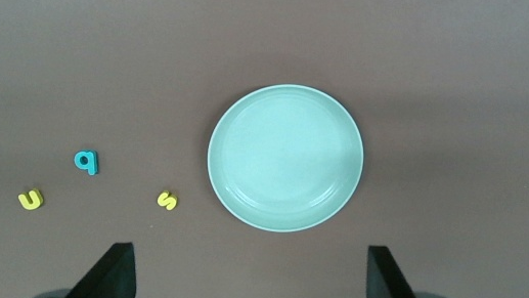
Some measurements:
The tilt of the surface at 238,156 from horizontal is 4 deg.
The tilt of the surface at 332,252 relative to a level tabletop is 0 deg.
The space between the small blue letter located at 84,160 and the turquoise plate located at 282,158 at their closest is 14 centimetres.
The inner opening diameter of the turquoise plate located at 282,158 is 19 centimetres.
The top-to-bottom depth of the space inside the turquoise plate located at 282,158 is 2 centimetres.
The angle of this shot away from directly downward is 19 deg.
